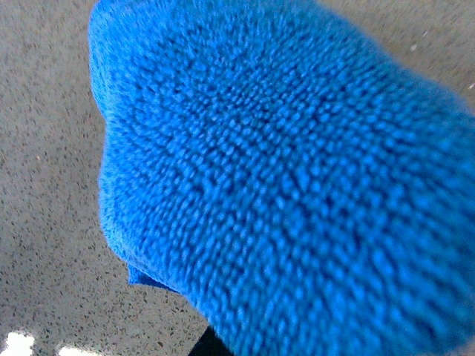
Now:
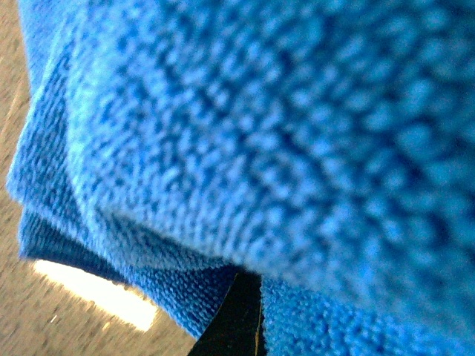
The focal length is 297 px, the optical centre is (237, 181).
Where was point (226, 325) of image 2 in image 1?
on the gripper
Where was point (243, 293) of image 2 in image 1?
on the gripper
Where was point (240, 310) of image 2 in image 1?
on the gripper
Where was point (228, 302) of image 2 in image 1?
on the gripper
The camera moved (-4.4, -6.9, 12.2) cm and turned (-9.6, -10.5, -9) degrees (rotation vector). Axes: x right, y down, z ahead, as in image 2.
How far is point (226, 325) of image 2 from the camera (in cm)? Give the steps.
Match in image 1: it moves with the camera, so can't triangulate
Estimated depth ≈ 6.3 cm
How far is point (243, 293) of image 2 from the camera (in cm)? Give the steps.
Match in image 1: it moves with the camera, so can't triangulate
Estimated depth ≈ 7.2 cm
